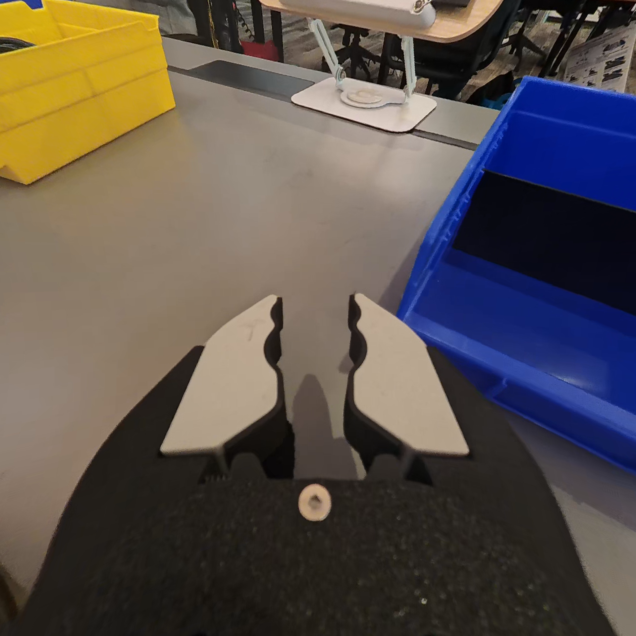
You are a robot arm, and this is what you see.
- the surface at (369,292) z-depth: 0.24 meters
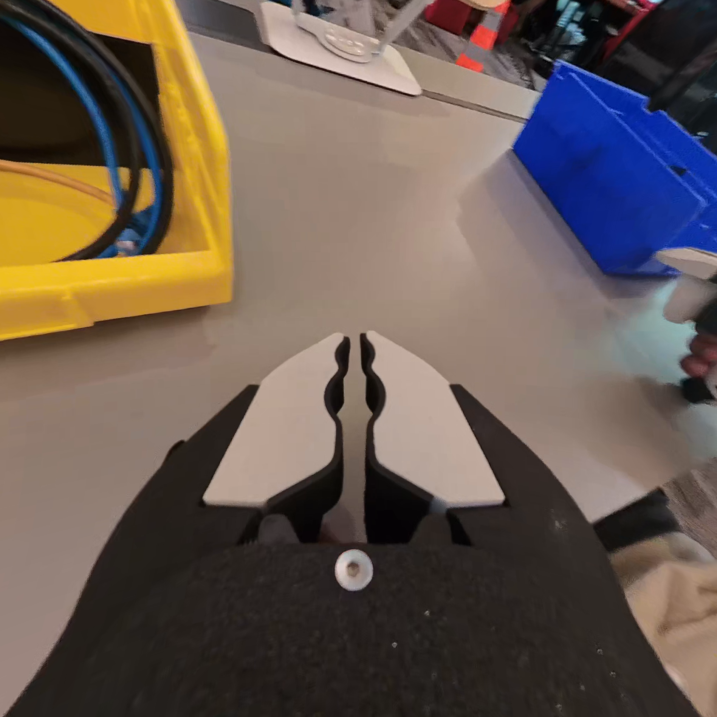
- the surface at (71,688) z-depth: 0.04 meters
